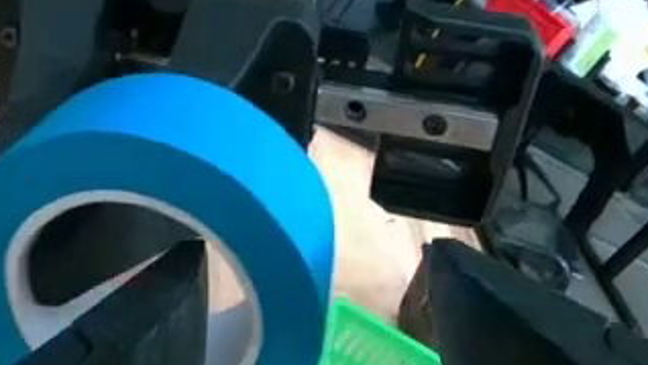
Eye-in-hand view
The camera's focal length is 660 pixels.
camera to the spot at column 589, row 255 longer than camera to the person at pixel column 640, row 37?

Yes.

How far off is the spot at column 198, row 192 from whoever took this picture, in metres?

0.088 metres.

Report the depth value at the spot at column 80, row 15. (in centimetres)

14.1 centimetres.

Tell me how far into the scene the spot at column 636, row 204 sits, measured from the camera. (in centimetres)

429.9 centimetres.

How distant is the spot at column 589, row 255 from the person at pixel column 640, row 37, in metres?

1.399 metres.

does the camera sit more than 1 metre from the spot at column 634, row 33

Yes.

